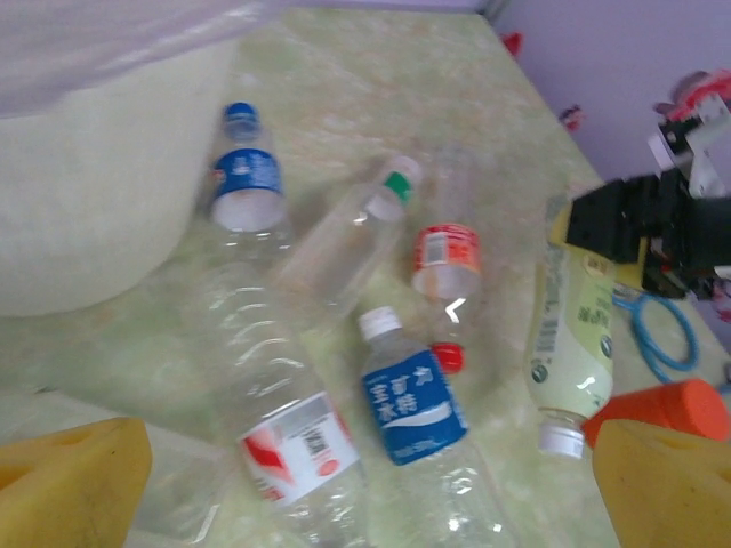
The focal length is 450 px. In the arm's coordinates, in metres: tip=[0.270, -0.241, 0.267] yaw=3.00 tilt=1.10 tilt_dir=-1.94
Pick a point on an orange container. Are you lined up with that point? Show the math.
Orange container: pixel (689, 405)
Spot straight below the gripper: (221, 497)
Error right in the picture ~ 0.334 m
Error up in the picture ~ 0.071 m
Picture right, in the arm's axes = (cos(yaw), sin(yaw)) = (cos(3.00), sin(3.00)) = (-0.990, 0.141)
Picture up, in the arm's axes = (-sin(yaw), cos(yaw)) = (-0.141, -0.990)
Move = error right * picture right + error up * picture up = 0.334 * (-0.990, 0.141) + 0.071 * (-0.141, -0.990) = (-0.341, -0.023) m
Goal = tip + move = (0.270, -0.241) + (-0.341, -0.023) = (-0.071, -0.264) m
Length of the move = sqrt((-0.341)**2 + (-0.023)**2) = 0.342 m
Lined up (within 0.02 m)? 0.342 >= 0.02, so no
